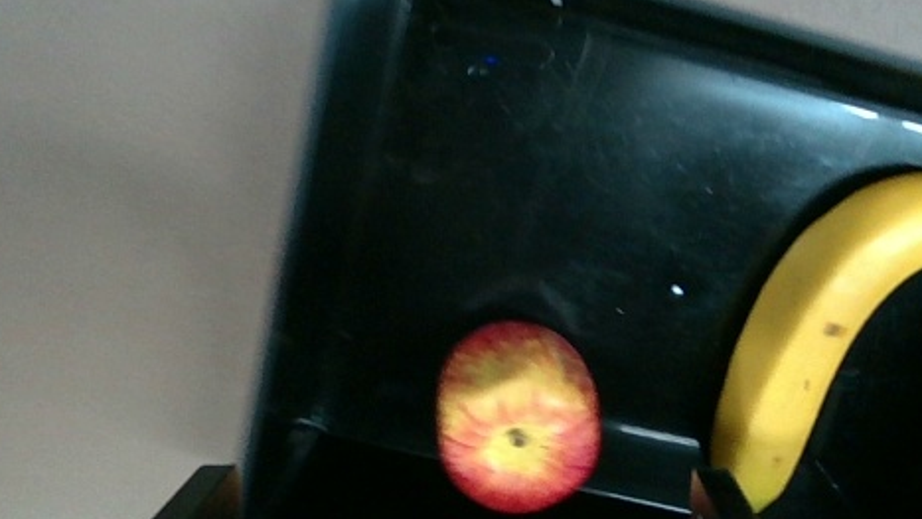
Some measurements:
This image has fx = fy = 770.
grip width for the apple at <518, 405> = 65 mm.
